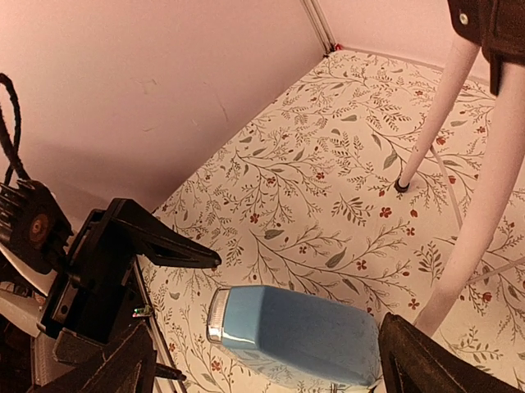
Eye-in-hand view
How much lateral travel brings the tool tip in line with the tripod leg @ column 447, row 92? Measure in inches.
Right 4.0in
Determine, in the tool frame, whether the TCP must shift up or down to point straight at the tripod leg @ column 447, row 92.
Up
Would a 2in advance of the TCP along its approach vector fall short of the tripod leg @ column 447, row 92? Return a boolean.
True
